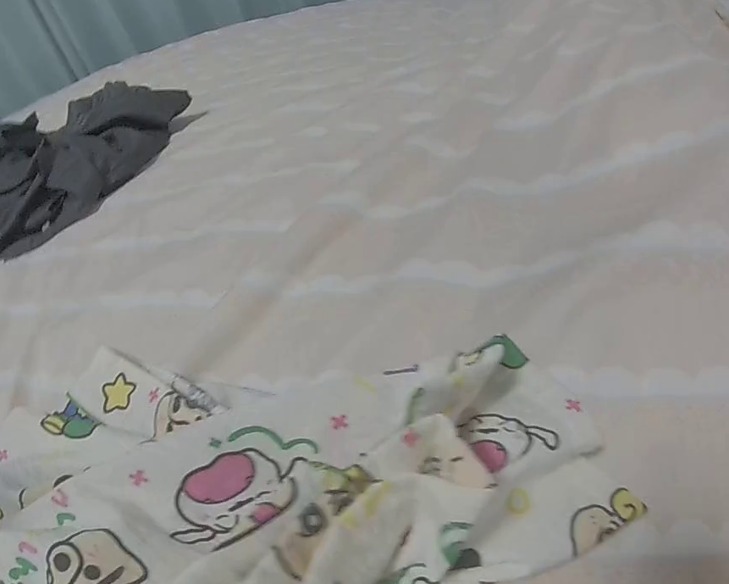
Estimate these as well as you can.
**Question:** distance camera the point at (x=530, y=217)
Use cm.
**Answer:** approximately 27.9 cm

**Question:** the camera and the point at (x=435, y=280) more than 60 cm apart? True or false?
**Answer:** false

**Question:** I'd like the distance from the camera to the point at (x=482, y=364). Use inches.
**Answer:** approximately 7.6 in

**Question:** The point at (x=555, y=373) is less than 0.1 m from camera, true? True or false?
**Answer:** false

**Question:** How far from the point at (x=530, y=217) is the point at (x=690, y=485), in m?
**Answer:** approximately 0.182 m

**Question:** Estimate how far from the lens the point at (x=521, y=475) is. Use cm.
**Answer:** approximately 15.6 cm

